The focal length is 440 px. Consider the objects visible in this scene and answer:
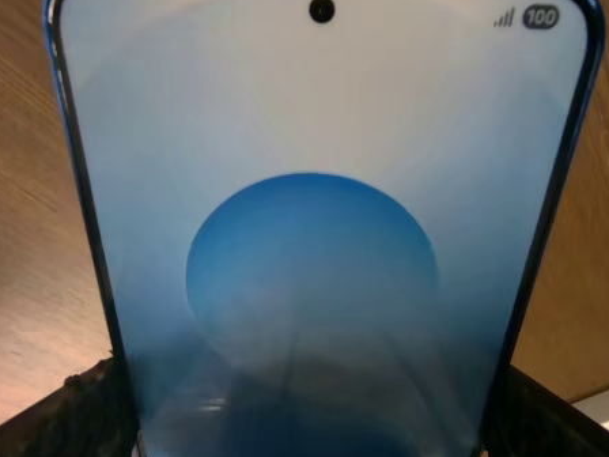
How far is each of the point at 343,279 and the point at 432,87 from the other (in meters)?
0.034

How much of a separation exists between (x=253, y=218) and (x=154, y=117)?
0.021 meters

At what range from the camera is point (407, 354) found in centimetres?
8.2

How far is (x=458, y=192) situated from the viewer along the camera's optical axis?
2.67 inches

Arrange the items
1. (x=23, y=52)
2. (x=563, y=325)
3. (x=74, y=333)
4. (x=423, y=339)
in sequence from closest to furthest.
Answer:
1. (x=423, y=339)
2. (x=23, y=52)
3. (x=74, y=333)
4. (x=563, y=325)

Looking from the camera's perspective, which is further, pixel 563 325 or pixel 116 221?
pixel 563 325

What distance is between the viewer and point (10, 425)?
6.7 centimetres

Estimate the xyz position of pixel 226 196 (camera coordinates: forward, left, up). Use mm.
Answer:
(70, 12, 5)

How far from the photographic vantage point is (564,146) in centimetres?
6.4

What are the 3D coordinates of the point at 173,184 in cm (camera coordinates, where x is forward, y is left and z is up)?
(7.0, 2.1, 0.7)

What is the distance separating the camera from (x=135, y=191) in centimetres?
7.1

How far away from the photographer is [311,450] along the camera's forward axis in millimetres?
94

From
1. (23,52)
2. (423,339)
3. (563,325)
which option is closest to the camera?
(423,339)

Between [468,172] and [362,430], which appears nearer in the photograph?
[468,172]

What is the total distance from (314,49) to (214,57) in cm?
1.4

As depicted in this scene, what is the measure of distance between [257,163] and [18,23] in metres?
0.161

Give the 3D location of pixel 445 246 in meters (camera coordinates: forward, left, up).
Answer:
(0.072, -0.023, -0.003)

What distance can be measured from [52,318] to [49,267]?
4.7 cm

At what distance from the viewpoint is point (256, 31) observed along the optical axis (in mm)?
61

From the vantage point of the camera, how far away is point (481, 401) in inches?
3.41

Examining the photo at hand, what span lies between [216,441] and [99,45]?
3.11 inches

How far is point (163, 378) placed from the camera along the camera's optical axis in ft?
0.286

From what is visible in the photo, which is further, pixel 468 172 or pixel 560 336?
pixel 560 336
